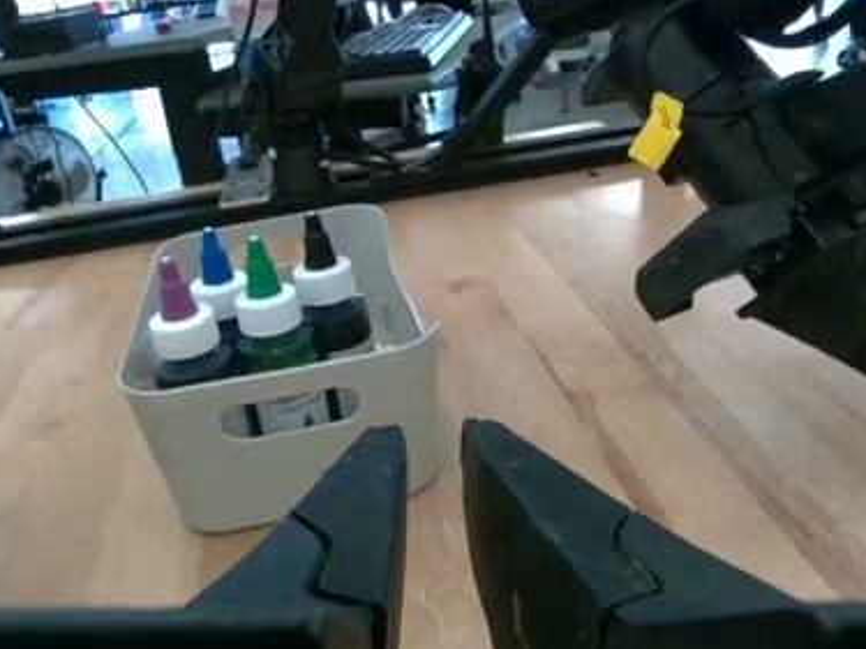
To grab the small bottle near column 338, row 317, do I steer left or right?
Left, I think.
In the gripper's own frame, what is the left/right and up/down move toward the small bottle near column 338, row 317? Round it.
Move the gripper 2 cm to the left and 6 cm down.
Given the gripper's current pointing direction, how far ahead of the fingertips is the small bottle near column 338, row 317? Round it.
Looks like 22 cm.
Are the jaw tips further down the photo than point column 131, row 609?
No.
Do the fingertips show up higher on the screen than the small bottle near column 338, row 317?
No.
